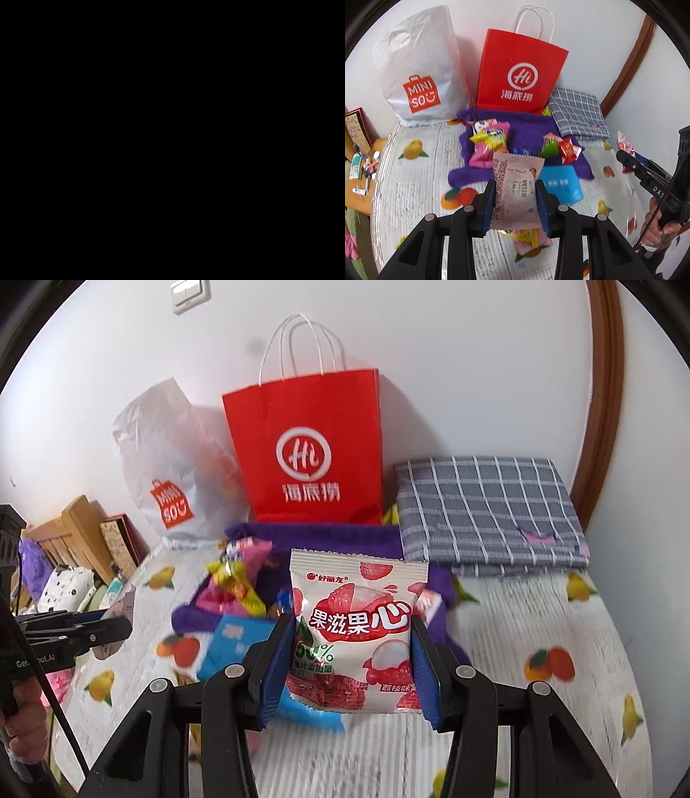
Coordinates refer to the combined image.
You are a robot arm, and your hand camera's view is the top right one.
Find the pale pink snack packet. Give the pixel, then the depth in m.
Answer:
(515, 193), 0.104 m

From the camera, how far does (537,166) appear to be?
0.427ft

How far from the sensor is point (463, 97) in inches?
12.97

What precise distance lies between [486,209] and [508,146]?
0.273 meters

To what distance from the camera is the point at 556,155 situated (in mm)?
357

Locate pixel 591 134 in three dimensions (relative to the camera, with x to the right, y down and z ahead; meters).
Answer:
(0.295, -0.057, 0.446)

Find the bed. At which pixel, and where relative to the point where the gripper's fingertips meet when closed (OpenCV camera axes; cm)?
(415,187), offset (-20.9, 4.6, 8.5)

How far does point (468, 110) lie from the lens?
0.348m

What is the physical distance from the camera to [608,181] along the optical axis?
372mm

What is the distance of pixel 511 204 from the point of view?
99 millimetres

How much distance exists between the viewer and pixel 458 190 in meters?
0.246

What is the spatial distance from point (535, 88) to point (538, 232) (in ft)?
1.204

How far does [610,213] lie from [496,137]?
39.6 cm

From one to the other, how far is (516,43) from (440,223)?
351 mm

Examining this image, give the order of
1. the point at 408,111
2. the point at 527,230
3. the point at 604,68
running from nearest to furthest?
the point at 527,230
the point at 408,111
the point at 604,68

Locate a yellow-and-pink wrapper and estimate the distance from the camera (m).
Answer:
(528, 239), 0.188 m

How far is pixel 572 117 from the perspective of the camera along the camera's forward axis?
17.59 inches

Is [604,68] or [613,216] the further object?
[604,68]

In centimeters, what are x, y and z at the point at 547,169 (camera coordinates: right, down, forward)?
(6.8, 4.1, 26.7)

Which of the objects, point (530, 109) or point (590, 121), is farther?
point (590, 121)
